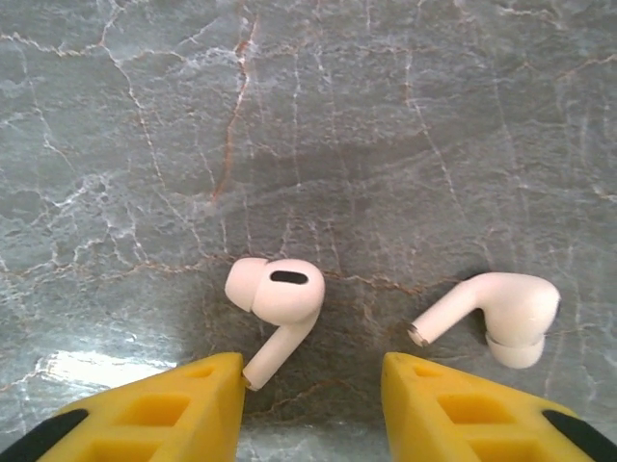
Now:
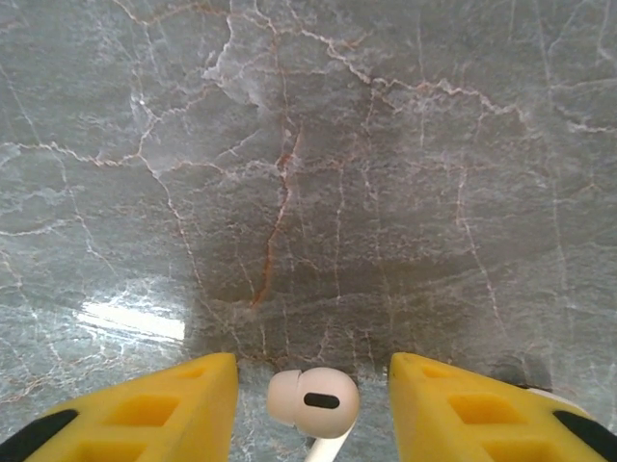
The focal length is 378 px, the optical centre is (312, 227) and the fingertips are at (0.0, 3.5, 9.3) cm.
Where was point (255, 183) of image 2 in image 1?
[215, 69]
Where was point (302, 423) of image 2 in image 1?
[263, 304]
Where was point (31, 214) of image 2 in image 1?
out of view
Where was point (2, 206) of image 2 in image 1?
out of view
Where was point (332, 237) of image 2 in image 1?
[289, 121]
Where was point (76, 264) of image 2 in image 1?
[32, 160]
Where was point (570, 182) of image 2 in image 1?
[506, 62]
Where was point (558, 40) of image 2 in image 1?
out of view
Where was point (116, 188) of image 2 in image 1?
[77, 78]
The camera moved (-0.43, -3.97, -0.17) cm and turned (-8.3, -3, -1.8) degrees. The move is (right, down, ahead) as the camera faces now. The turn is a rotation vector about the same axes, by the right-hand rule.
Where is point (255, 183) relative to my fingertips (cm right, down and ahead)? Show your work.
Same point in image 1: (215, 69)
Lens distortion: small
Corrected for the turn = (215, 69) rotated by (8.3, 3, 1.8) degrees = (236, 0)
Shift in y = 0 - 183 = -183 px
Pixels from centre = 0 - 227 = -227 px
Depth = (focal length × move down - pixels from centre × move ahead) / shift = (378 × (-3.97) - (-227) × (-0.17)) / (-183) = (-1500.66 - 38.59) / (-183) = -1539.25 / (-183) = 8.4 cm
Right of the camera = (x - centre x) × depth / focal length = (255 - 312) × 8.4 / 378 = -1.3 cm
Down from the camera = (y - centre y) × depth / focal length = (183 - 227) × 8.4 / 378 = -1.0 cm
From the fingertips = (right, down, depth) - fingertips = (-1.3, -1.0, 8.4) - (0.0, 3.5, 9.3) = (-1.3, -4.5, -0.9) cm
If I closed now, would that point be between the fingertips? no
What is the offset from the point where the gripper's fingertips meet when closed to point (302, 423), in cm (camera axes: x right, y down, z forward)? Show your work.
Same point in image 1: (263, 304)
Lens distortion: small
Corrected for the turn = (263, 304) rotated by (8.3, 3, 1.8) degrees = (282, 247)
Shift in y = 247 - 423 = -176 px
Pixels from centre = 247 - 227 = 20 px
Depth = (focal length × move down - pixels from centre × move ahead) / shift = (378 × (-3.97) - 20 × (-0.17)) / (-176) = (-1500.66 - (-3.4)) / (-176) = -1497.26 / (-176) = 8.5 cm
Right of the camera = (x - centre x) × depth / focal length = (302 - 312) × 8.5 / 378 = -0.2 cm
Down from the camera = (y - centre y) × depth / focal length = (423 - 227) × 8.5 / 378 = 4.4 cm
From the fingertips = (right, down, depth) - fingertips = (-0.2, 4.4, 8.5) - (0.0, 3.5, 9.3) = (-0.2, 0.9, -0.8) cm
If I closed now, would that point be between the fingertips? yes
